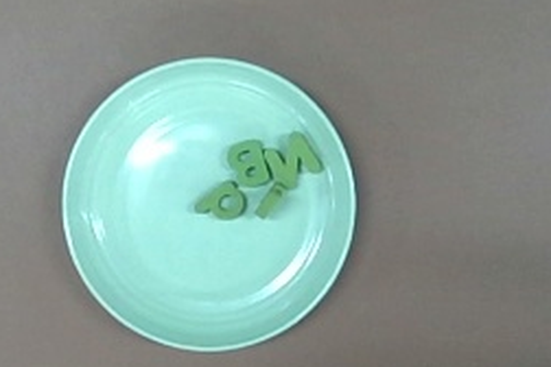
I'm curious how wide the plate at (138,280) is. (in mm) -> Around 200 millimetres, I'd say.
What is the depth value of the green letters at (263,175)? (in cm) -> The green letters at (263,175) sits about 58.6 centimetres away.
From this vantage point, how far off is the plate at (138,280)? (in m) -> Estimated at 0.603 metres.
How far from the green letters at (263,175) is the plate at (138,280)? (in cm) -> Looks like 11.5 centimetres.
